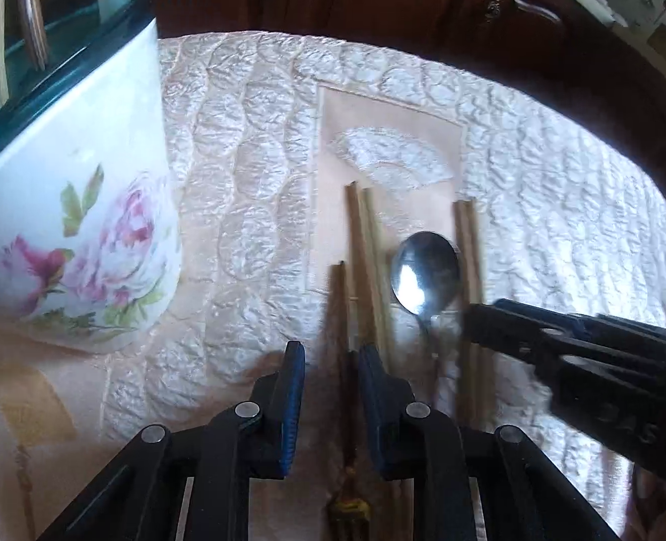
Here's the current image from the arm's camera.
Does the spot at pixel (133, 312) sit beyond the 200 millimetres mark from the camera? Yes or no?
no
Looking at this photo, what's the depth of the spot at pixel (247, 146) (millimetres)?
164 millimetres
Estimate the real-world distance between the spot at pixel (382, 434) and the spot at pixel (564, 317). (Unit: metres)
0.112 metres
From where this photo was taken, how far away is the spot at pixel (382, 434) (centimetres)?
7.1 centimetres
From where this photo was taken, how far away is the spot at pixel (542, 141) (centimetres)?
19.1 centimetres
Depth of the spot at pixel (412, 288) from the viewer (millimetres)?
144 millimetres
